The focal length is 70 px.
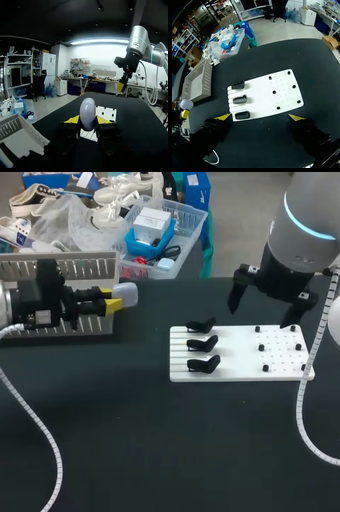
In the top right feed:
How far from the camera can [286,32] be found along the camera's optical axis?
4.703 ft

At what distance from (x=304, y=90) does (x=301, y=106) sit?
68 mm

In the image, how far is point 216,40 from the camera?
883 millimetres

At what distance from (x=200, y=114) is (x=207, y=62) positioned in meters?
0.335

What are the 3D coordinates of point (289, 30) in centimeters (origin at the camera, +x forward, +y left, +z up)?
(144.6, -85.5, 146.4)

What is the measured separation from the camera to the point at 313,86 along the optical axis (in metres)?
0.241

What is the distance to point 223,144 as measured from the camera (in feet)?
0.828

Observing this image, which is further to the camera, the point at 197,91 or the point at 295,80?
the point at 197,91

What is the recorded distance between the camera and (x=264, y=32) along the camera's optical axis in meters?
1.591

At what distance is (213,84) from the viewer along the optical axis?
0.384m

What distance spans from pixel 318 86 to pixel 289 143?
267 millimetres

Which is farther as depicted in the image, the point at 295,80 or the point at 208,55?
the point at 208,55

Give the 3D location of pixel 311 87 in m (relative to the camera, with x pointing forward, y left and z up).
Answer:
(0.244, -0.227, -0.011)

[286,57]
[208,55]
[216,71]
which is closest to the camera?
[286,57]

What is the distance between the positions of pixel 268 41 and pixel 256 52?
1.330 metres

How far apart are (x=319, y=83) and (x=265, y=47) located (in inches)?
13.12

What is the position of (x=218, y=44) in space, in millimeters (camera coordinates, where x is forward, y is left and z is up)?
(807, 509, 544)

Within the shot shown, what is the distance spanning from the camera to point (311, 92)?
0.776 ft

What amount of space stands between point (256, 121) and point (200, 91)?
42.4 cm

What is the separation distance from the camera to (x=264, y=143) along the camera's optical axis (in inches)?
8.69

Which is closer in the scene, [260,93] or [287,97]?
[287,97]

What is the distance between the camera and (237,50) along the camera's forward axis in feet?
1.961

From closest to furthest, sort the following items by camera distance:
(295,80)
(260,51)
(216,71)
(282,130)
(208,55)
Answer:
(282,130) < (295,80) < (260,51) < (216,71) < (208,55)
